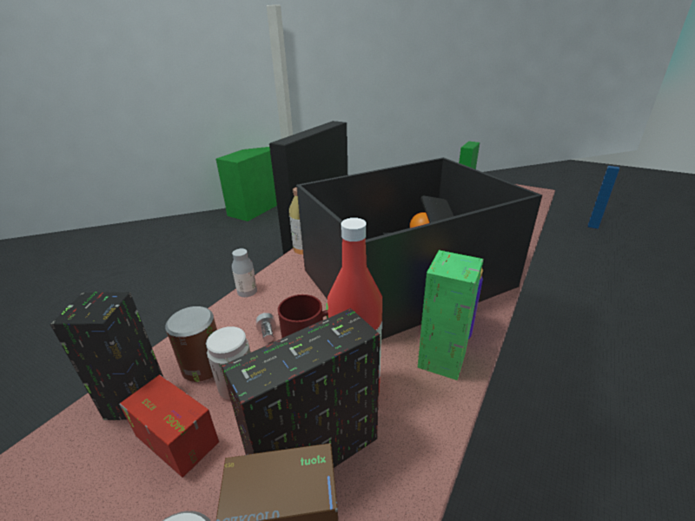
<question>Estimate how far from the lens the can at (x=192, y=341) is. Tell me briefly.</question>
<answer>Looks like 0.594 metres.</answer>
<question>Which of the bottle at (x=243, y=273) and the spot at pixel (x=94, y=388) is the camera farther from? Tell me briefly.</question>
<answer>The bottle at (x=243, y=273) is farther.</answer>
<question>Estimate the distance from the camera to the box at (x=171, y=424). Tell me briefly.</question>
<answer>0.491 metres.</answer>
